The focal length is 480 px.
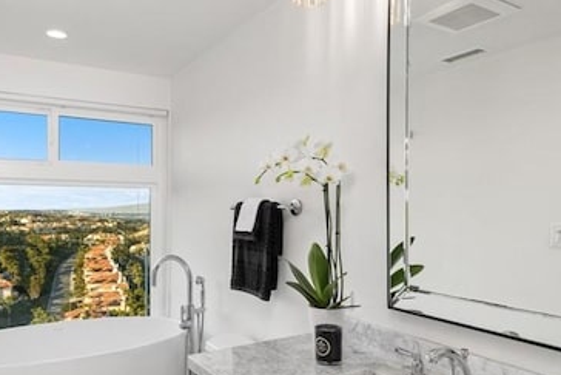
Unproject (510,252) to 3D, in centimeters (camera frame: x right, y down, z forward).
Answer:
(60, 17, 130)

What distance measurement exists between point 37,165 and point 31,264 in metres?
0.70

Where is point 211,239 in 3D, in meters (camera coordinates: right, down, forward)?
(-0.43, 0.33, 2.96)

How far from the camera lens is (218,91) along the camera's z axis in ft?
9.69

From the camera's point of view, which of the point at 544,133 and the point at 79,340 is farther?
the point at 79,340

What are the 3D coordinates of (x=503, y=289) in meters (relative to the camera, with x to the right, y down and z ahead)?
(0.59, 0.27, 1.31)

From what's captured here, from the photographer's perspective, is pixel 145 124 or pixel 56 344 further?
pixel 145 124

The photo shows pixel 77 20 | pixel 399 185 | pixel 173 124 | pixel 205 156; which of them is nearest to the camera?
pixel 399 185

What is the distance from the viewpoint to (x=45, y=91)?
3233 mm

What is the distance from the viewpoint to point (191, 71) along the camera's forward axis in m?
3.32

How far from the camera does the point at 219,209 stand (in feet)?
9.44

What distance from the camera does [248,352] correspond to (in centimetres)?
163

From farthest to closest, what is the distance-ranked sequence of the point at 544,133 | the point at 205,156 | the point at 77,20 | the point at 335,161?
the point at 205,156 > the point at 77,20 > the point at 335,161 > the point at 544,133

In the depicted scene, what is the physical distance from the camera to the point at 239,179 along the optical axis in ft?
8.77

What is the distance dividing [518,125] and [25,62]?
3.06 m

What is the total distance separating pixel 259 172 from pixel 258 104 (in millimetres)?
356

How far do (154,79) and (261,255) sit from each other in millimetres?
2000

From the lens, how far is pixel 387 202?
1.67 meters

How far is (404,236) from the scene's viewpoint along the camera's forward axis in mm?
1598

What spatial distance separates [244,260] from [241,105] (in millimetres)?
869

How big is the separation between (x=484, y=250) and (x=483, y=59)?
541 mm

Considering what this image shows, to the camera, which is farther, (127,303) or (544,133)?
(127,303)

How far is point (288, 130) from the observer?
226cm
